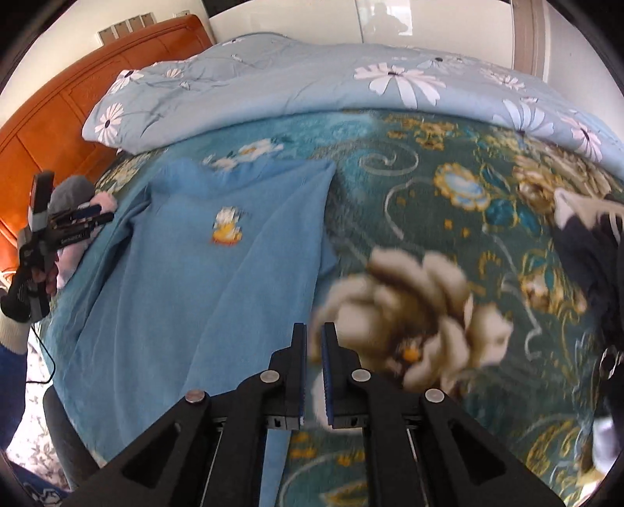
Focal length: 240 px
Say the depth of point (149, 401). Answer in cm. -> 16.5
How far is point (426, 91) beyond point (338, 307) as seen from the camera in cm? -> 11.7
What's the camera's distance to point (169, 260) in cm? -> 25.5
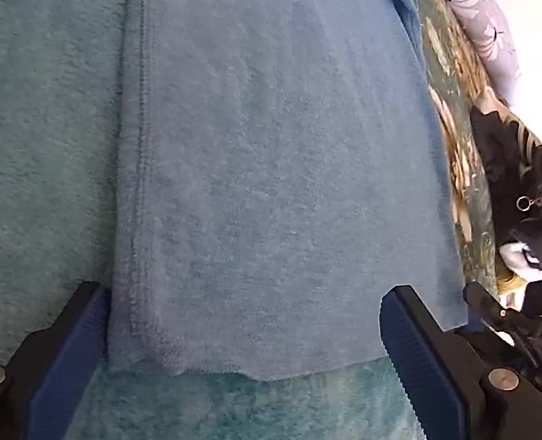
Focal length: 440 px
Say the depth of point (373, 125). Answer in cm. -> 27.1
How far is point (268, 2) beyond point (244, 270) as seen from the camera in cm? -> 4.2
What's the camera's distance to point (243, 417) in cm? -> 14.9
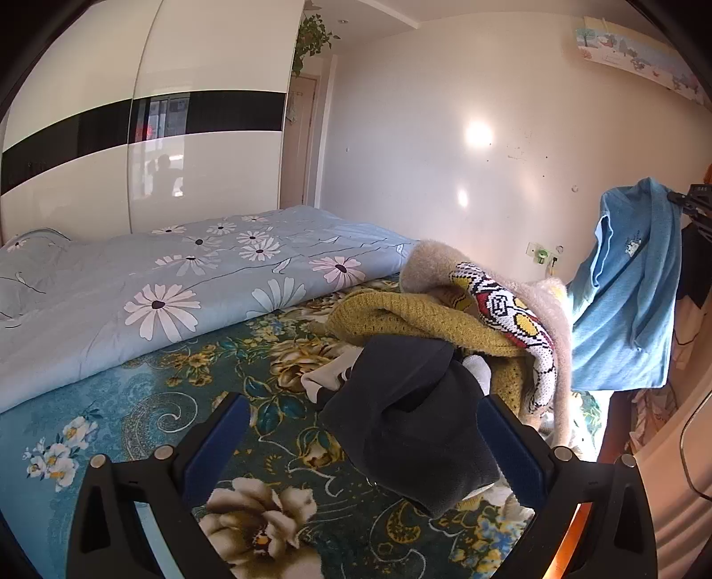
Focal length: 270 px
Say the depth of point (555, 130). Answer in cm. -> 109.2
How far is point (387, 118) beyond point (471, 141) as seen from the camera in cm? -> 52.3
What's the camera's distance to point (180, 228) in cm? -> 108.1
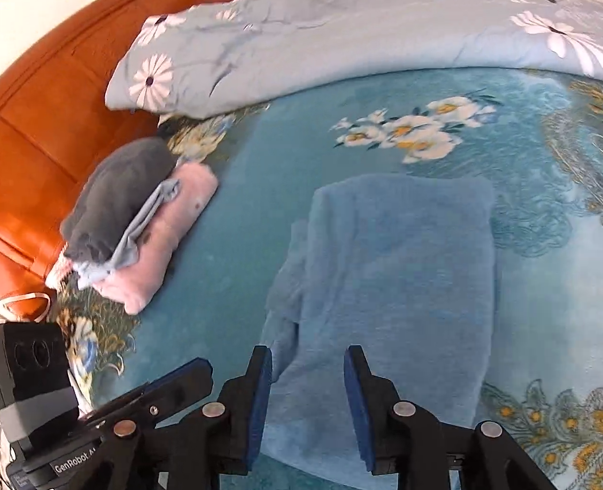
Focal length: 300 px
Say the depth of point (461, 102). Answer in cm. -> 33.2
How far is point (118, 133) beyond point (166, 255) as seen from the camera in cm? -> 39.2
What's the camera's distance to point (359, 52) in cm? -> 44.7
